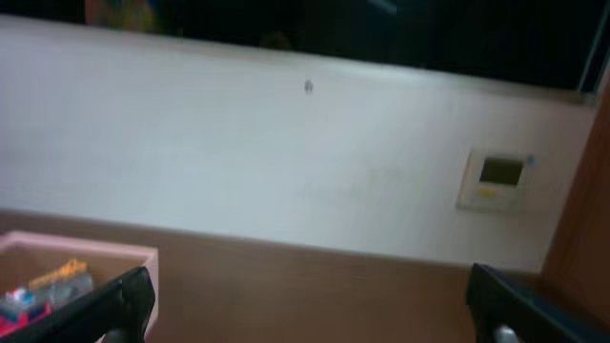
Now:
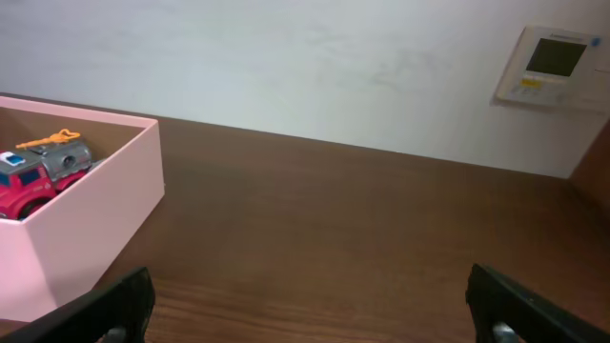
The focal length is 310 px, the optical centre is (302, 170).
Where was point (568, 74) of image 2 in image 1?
[515, 184]
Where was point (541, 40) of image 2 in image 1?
[486, 158]
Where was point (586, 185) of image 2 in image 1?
[555, 281]
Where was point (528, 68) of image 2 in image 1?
[481, 180]
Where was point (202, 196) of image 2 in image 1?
[193, 316]
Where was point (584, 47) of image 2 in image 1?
[521, 162]
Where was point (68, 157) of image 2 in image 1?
[73, 289]
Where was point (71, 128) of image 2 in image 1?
[78, 259]
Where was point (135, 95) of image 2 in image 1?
[135, 209]
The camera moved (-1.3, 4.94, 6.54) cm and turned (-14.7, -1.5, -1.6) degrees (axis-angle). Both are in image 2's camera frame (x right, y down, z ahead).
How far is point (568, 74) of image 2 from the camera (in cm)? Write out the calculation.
Same point in image 1: (515, 184)
Lens distortion: small
With the camera's turn undone = (515, 184) rotated by (14.7, 1.5, 1.6) degrees = (532, 109)
Disparity in x = 532 − 568 = -36 px
Pixels from centre = 532 − 302 = 230 px
Depth = (focal length × move right − pixels from centre × move ahead) ÷ disparity = (310 × (-1.3) − 230 × 6.54) ÷ (-36) = (-403 − 1504.2) ÷ (-36) = -1907.2 ÷ (-36) = 53.0 cm
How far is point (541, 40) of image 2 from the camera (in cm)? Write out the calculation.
Same point in image 1: (486, 158)
Lens distortion: small
With the camera's turn undone = (486, 158) rotated by (14.7, 1.5, 1.6) degrees = (507, 81)
Disparity in y = 81 − 40 = 41 px
Pixels from centre = 81 − 170 = -89 px
Depth = (focal length × move down − pixels from centre × move ahead) ÷ disparity = (310 × 4.94 − (-89) × 6.54) ÷ 41 = (1531.4 − (-582.06)) ÷ 41 = 2113.46 ÷ 41 = 51.5 cm
